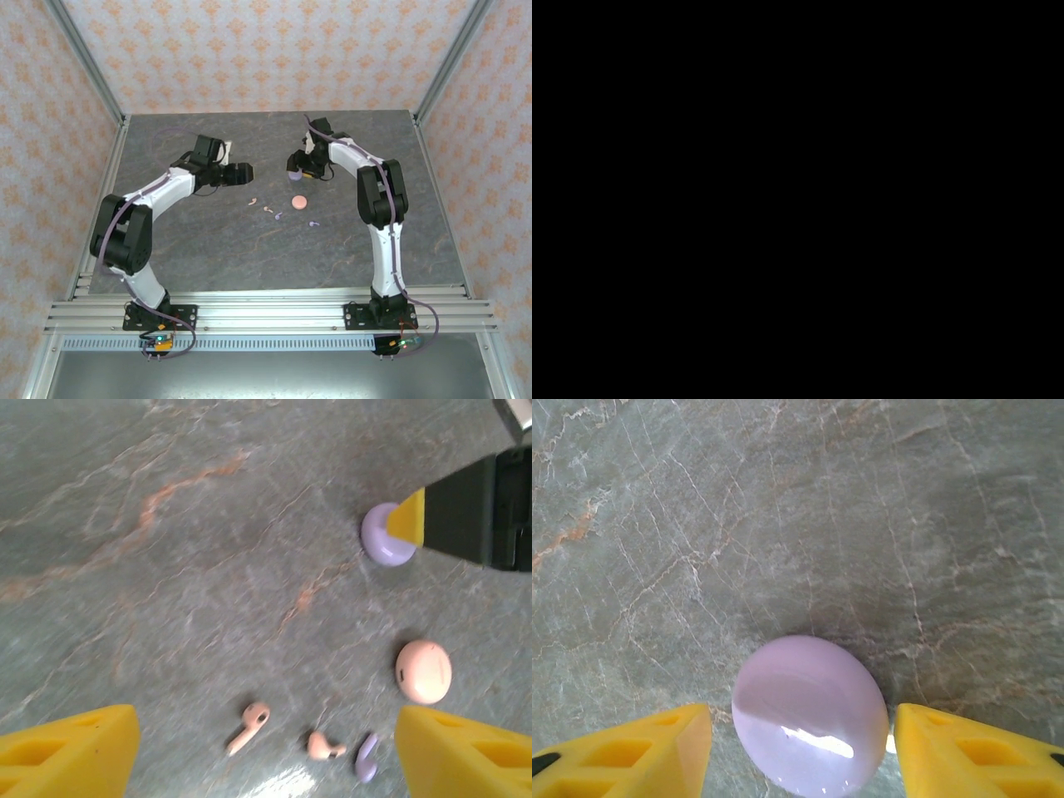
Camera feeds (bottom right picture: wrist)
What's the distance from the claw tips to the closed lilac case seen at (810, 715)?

The gap is 0.007 metres.

